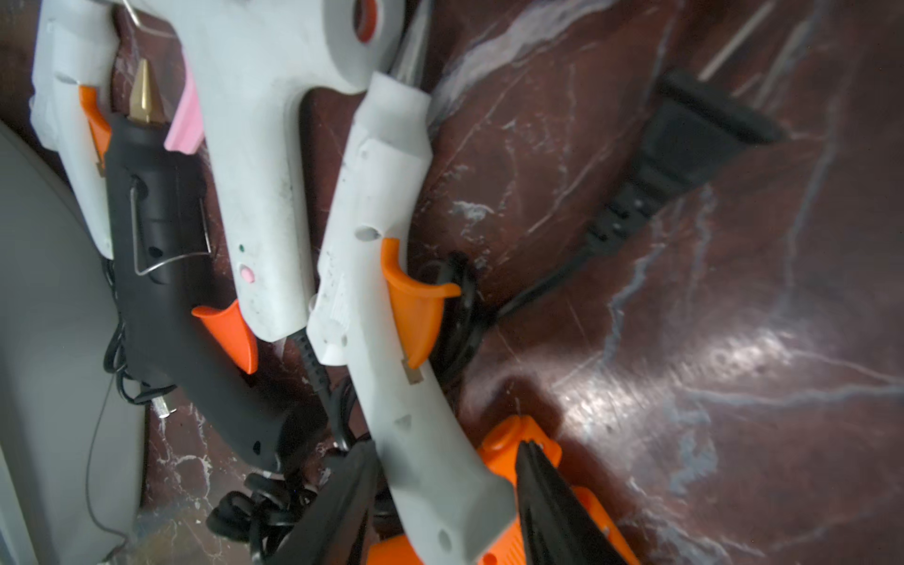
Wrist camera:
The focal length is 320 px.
[request] Suppose the picture is spun 180°: on which side of the orange glue gun at pixel <509, 436> does the black glue gun at pixel <161, 273> land, right or left?
[reply] Right.
[request] If a laser dot intended for the black glue gun at pixel <161, 273> fell on the orange glue gun at pixel <509, 436>, would the dot be off to the left or right of where it should be?
[reply] Right.
